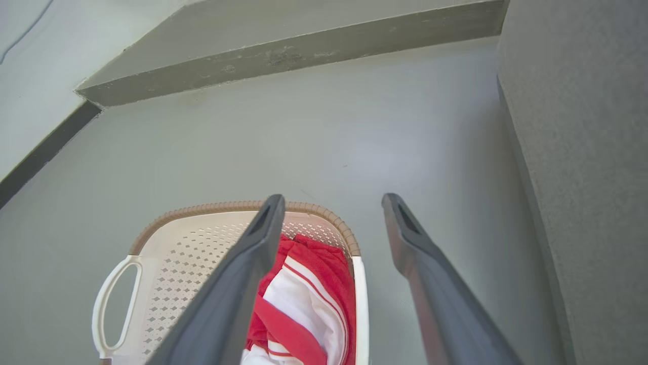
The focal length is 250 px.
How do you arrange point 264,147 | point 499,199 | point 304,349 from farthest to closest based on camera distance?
point 264,147 → point 499,199 → point 304,349

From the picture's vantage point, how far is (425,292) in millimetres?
67

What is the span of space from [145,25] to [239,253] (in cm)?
84.3

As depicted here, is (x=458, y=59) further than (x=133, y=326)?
Yes

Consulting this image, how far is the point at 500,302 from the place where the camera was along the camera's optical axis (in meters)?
0.30

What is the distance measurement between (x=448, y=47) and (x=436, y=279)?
0.54m

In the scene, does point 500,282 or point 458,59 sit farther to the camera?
point 458,59

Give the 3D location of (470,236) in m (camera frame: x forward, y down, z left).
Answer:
(0.339, 0.077, -0.201)

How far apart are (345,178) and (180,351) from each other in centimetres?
38.0

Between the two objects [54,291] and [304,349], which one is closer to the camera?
[304,349]

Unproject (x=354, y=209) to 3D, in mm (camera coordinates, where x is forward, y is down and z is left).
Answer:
(396, 45, -48)

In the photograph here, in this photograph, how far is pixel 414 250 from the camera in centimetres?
7.7

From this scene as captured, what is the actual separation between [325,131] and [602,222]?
0.38m

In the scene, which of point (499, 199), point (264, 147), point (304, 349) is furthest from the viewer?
point (264, 147)

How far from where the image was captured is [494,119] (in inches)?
15.67

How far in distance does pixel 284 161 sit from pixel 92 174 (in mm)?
506

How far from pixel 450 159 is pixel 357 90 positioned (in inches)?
8.64

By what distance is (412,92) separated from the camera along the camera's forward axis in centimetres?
45.7

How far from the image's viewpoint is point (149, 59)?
59.2 cm

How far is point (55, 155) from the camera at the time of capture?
2.171 ft

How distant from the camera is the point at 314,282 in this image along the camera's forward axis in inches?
11.61

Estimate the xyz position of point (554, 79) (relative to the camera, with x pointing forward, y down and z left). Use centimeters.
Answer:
(20.3, -8.5, -19.5)

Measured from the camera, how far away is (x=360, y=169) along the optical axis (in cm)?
42.2
